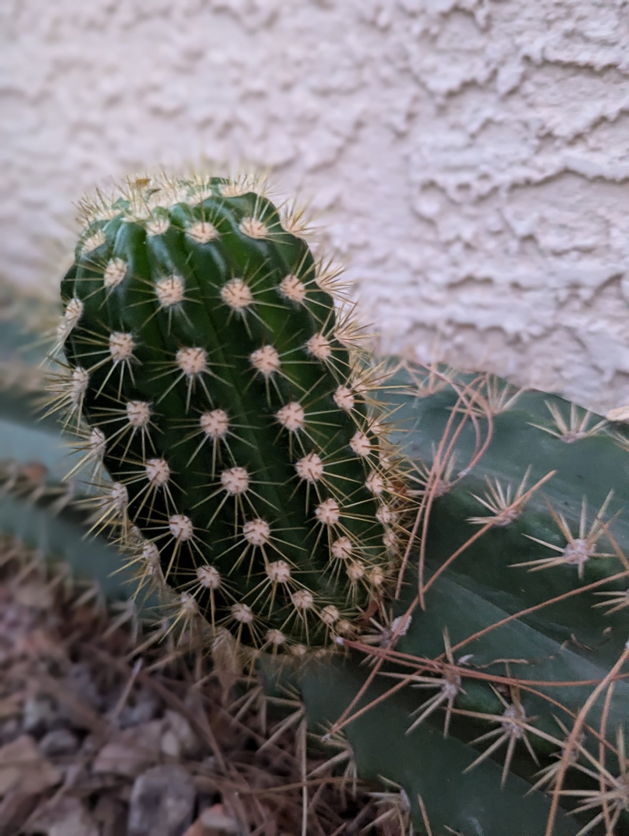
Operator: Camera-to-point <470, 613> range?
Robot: ~23 cm
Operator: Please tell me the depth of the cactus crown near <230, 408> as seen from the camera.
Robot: ~21 cm
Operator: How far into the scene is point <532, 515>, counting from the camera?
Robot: ~23 cm
